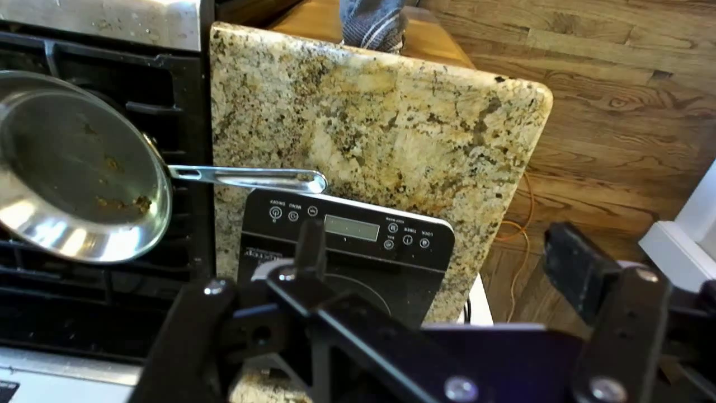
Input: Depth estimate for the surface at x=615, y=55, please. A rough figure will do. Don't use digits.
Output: One thousand three hundred forty-two millimetres.
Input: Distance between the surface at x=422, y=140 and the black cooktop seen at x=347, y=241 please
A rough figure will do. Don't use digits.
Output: One hundred seventy-two millimetres.
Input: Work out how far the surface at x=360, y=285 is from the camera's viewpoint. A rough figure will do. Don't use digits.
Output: Six hundred six millimetres.
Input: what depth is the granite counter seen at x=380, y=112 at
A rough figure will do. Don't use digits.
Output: Five hundred twenty-four millimetres.
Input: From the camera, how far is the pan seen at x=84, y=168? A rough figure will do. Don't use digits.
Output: Five hundred fifty millimetres.
